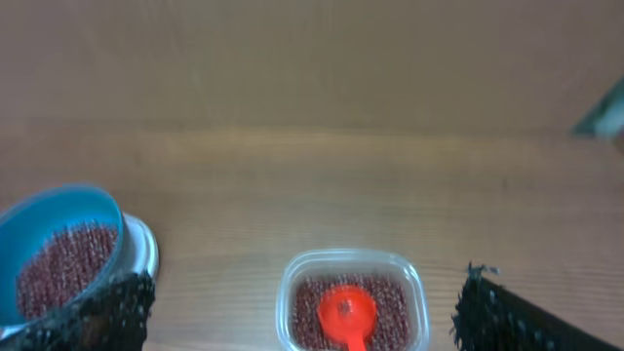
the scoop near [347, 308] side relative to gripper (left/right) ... Right.
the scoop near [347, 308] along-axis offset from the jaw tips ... 0.195 metres.
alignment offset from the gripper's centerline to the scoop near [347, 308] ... 0.042 metres to the right, 0.220 metres down.
